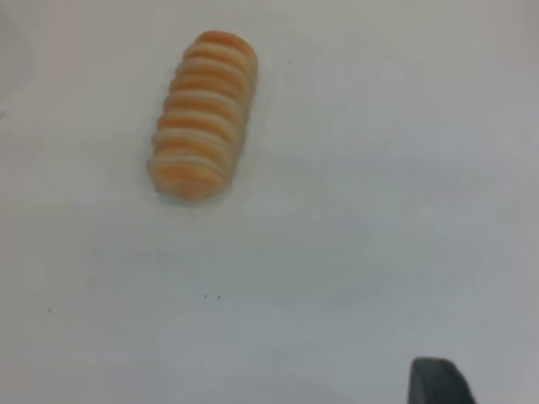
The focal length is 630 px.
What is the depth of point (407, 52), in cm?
54.1
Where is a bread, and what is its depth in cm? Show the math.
Pixel: (200, 135)
Opposite edges: (165, 103), (244, 129)
Apparent span = sqrt((244 - 165)**2 + (129 - 103)**2) = 83 px
Actual span ~ 6.2 cm
Distance = focal length * actual span / apparent span = 630 * 6.2 / 83 = 47.1 cm
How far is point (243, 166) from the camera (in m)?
0.488
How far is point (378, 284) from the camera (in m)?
0.450
